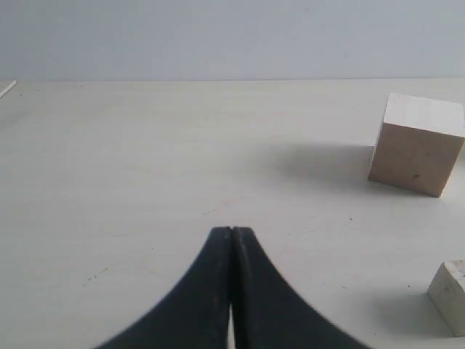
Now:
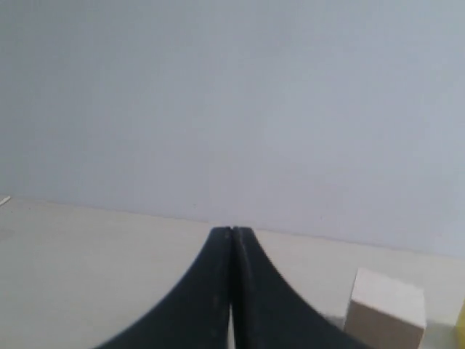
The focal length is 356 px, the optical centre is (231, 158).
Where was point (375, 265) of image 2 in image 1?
[407, 94]
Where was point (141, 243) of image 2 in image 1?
[157, 107]
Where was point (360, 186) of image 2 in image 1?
[390, 8]
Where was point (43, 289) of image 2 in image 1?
[70, 159]
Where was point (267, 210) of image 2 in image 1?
[284, 55]
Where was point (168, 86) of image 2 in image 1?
out of view
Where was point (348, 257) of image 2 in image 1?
[376, 90]
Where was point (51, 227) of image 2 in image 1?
[65, 104]
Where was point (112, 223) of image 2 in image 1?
[124, 93]
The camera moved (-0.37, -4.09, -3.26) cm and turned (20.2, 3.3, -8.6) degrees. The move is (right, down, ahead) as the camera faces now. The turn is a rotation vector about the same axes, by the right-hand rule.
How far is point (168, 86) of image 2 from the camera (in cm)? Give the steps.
Same point in image 1: out of view, so can't triangulate
Estimated depth ≈ 64.1 cm
